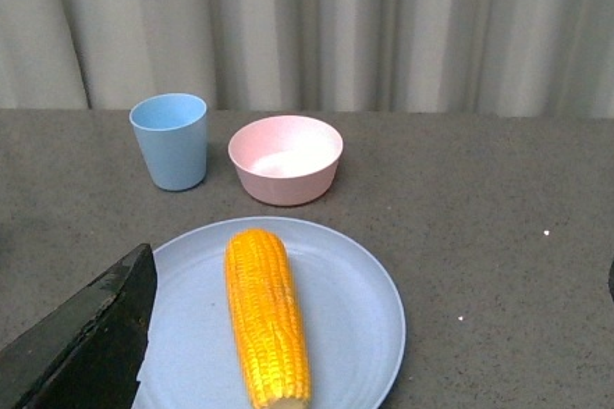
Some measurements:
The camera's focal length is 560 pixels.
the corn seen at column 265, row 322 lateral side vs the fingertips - Left
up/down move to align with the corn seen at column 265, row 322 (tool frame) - 0.231 metres down
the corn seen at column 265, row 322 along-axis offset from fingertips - 0.186 metres
